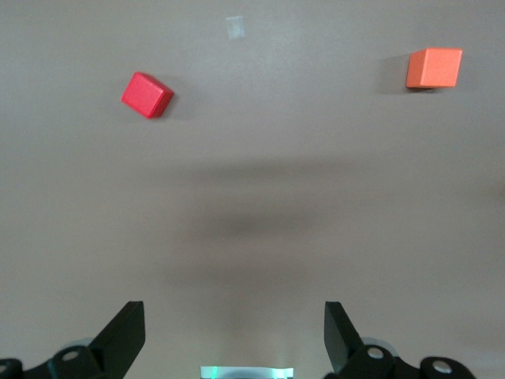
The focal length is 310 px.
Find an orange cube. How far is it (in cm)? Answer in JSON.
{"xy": [433, 68], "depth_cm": 41.9}
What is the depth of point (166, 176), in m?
0.514
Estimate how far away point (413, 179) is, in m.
0.506
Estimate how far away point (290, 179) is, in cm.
51.1
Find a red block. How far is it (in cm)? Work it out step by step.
Location: (147, 95)
Edge pixels: (136, 112), (157, 79)
Size in the image = sqrt((157 - 136)^2 + (112 - 79)^2) = 39 px
Physical size ≈ 5.6 cm
Distance from the camera = focal length * physical size / size in the image = 310 * 5.6 / 39 = 44.5 cm
